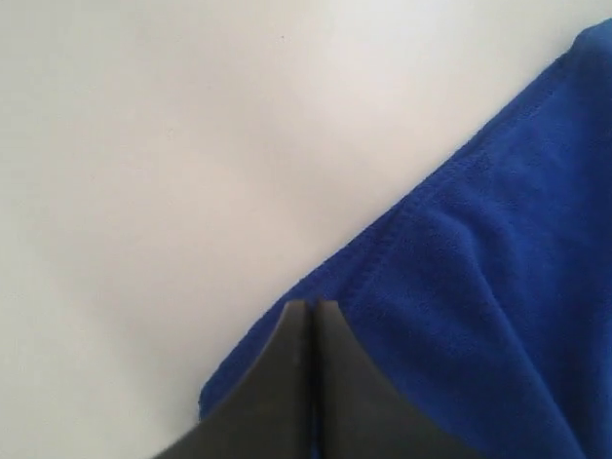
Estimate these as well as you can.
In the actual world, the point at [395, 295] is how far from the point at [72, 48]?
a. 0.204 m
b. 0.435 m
a.
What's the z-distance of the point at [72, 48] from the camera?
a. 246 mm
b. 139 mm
a.
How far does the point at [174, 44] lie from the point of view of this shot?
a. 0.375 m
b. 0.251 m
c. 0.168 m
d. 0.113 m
b.
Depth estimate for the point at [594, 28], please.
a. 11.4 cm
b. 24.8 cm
b.
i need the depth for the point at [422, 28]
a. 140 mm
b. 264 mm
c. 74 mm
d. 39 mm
b.
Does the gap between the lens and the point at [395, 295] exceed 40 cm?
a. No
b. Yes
a.
